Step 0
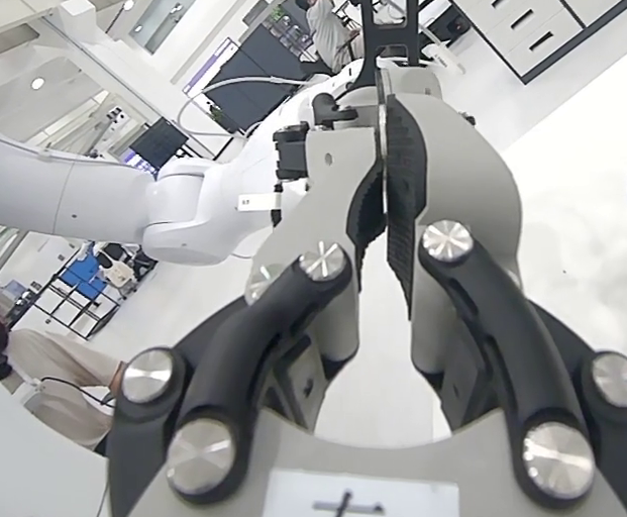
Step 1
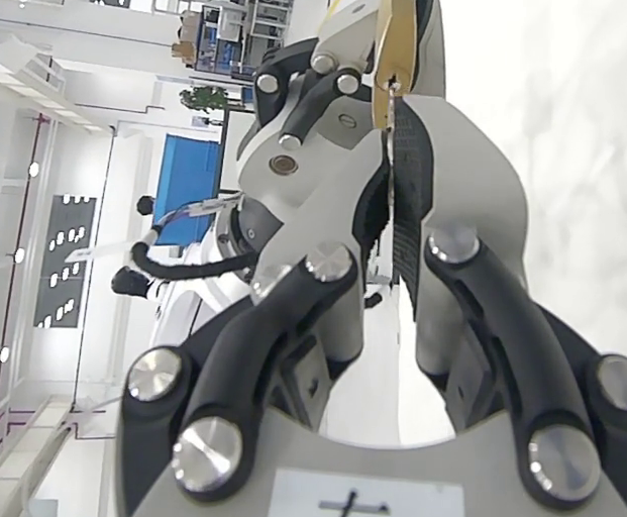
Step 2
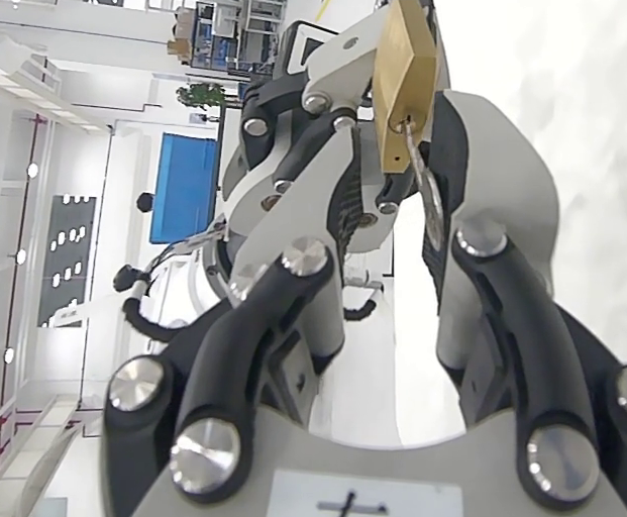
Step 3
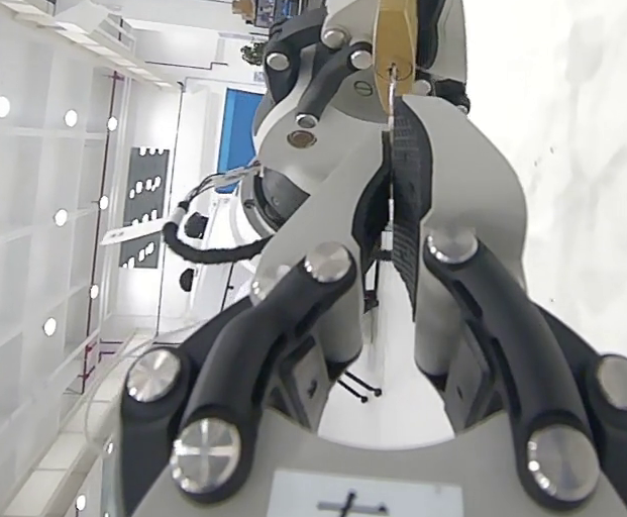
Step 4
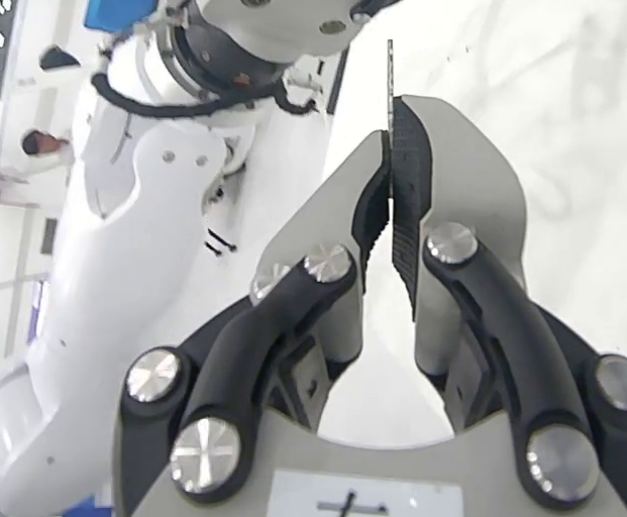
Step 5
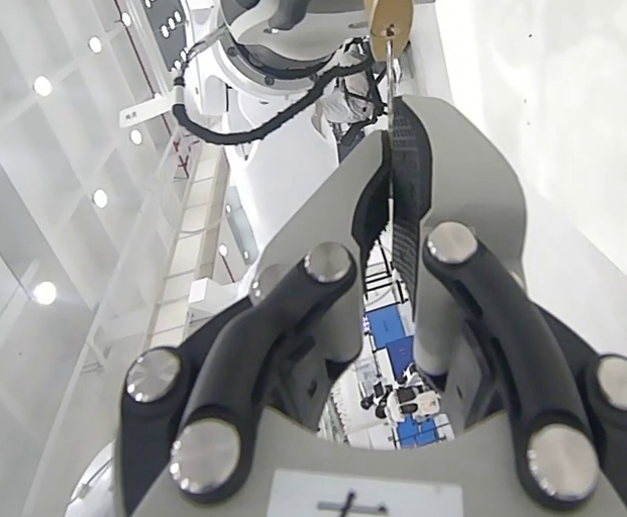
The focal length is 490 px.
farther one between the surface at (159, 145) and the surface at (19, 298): The surface at (159, 145).
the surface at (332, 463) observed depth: 0.08 m.
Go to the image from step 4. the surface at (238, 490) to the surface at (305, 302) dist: 0.03 m.
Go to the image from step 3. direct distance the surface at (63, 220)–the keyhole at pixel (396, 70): 7.14 m.
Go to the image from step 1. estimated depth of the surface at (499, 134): 0.35 m.
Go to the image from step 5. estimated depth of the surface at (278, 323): 0.10 m.
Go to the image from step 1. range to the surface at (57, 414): 6.55 m.
